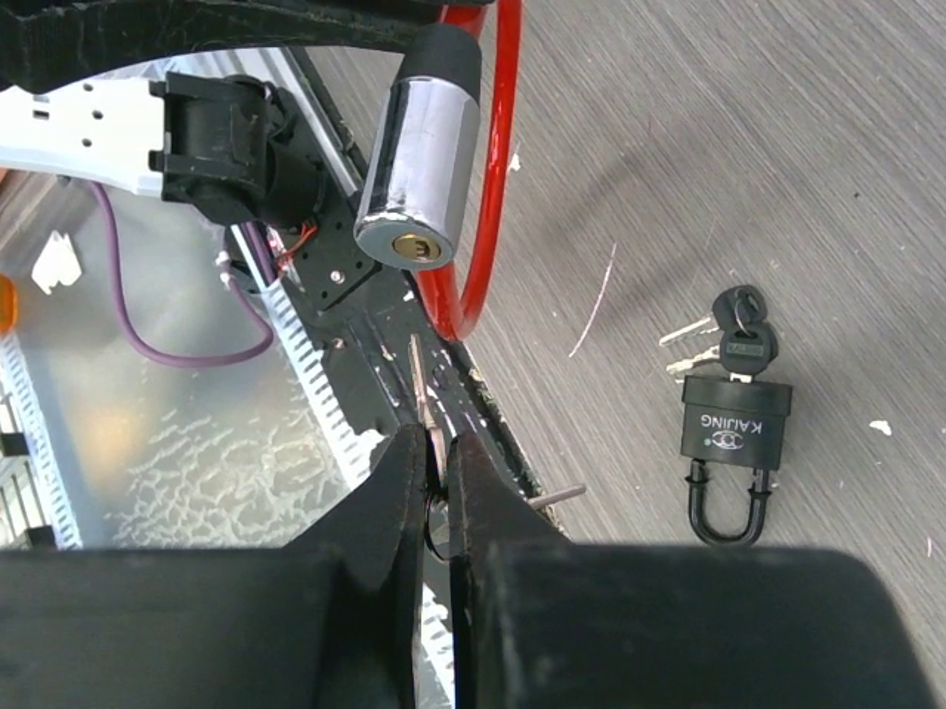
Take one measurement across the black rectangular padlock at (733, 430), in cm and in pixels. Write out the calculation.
Physical size: about 4.7 cm
Opposite edges: (730, 465), (738, 381)
Apparent size = sqrt((738 - 730)^2 + (465 - 381)^2) = 84 px
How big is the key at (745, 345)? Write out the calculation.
Physical size: about 2.7 cm
Opposite edges: (739, 329), (757, 375)
Apparent size = sqrt((757 - 739)^2 + (375 - 329)^2) = 49 px
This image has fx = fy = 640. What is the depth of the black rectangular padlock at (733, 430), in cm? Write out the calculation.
Depth = focal length * physical size / apparent size = 640 * 4.7 / 84 = 35.8 cm
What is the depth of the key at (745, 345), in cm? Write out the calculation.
Depth = focal length * physical size / apparent size = 640 * 2.7 / 49 = 35.3 cm
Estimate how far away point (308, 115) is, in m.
0.544
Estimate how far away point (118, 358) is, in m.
0.646
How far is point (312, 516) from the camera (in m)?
0.517
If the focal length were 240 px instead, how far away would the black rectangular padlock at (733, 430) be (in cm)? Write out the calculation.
Depth = focal length * physical size / apparent size = 240 * 4.7 / 84 = 13.4 cm
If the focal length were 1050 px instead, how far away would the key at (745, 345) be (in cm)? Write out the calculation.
Depth = focal length * physical size / apparent size = 1050 * 2.7 / 49 = 57.9 cm
